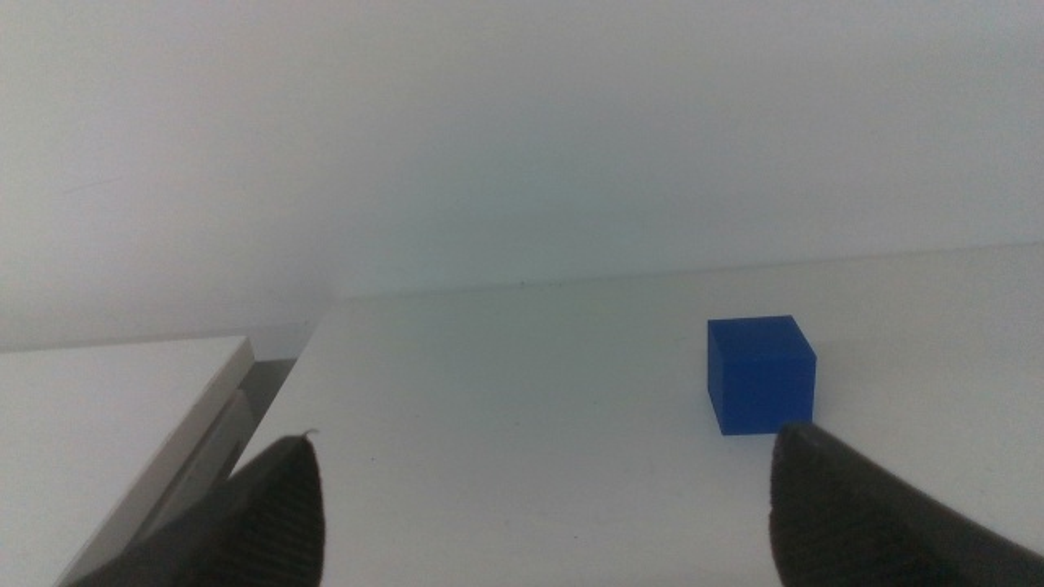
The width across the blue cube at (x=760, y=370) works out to 6cm.
